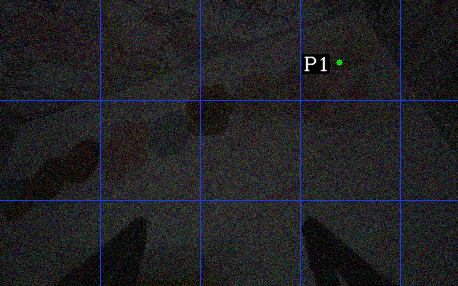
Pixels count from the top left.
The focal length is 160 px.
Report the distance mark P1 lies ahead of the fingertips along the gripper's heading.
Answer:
approximately 232 mm
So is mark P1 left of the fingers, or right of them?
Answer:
right
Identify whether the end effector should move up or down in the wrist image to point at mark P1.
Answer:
up
